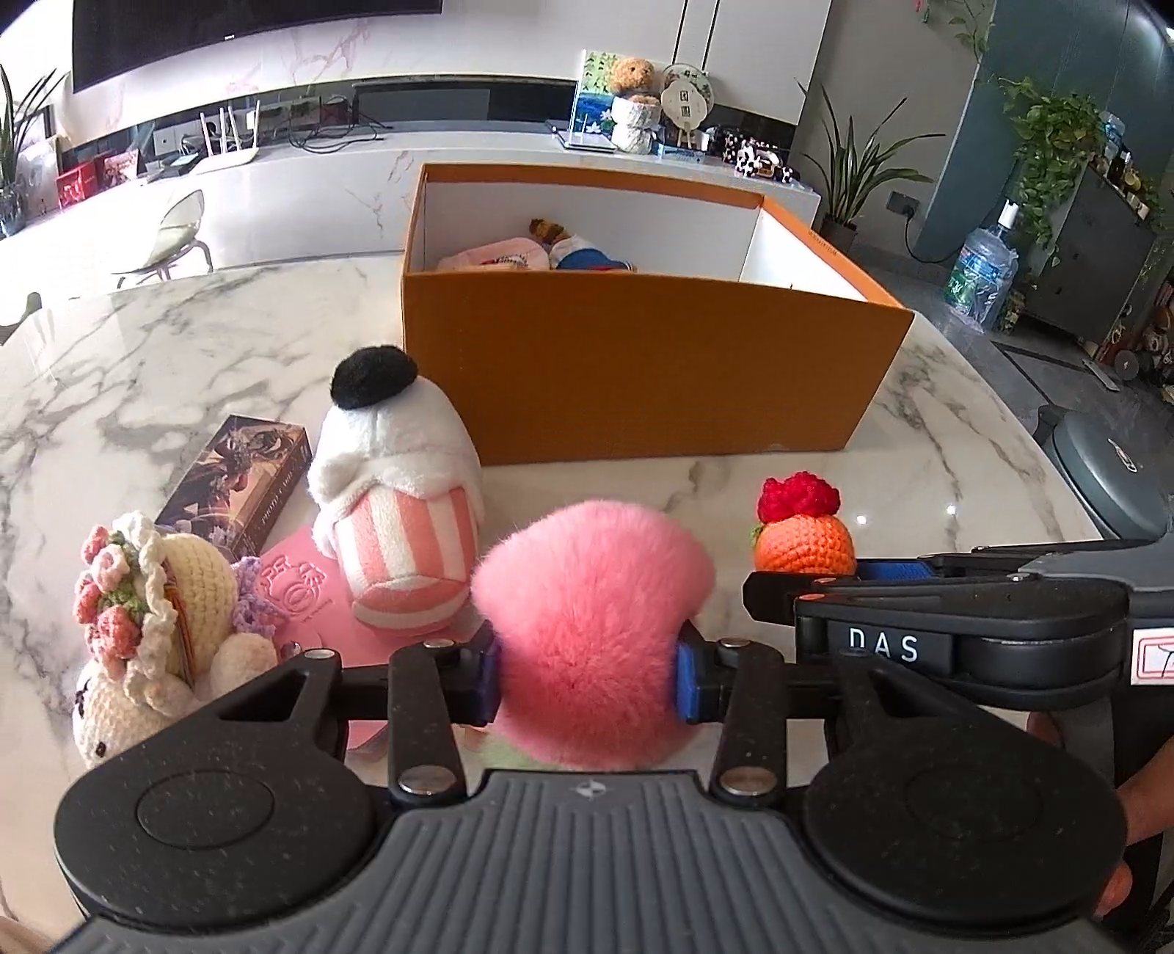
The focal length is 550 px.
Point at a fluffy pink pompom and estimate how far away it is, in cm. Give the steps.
Location: (588, 610)
Edge pixels: (485, 618), (675, 646)
Span in pixels = √((675 - 485)² + (646 - 618)²) = 192 px
Physical span ≈ 4.5 cm
Distance = focal length × physical span / span in pixels = 550 × 4.5 / 192 = 12.9 cm
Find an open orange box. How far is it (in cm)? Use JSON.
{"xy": [661, 390], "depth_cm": 28.9}
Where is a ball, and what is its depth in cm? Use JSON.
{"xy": [804, 544], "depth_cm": 19.0}
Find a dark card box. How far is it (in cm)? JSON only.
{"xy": [239, 478], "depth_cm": 23.9}
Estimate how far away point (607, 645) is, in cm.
11.8
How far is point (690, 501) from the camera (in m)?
0.31
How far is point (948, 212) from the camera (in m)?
1.78
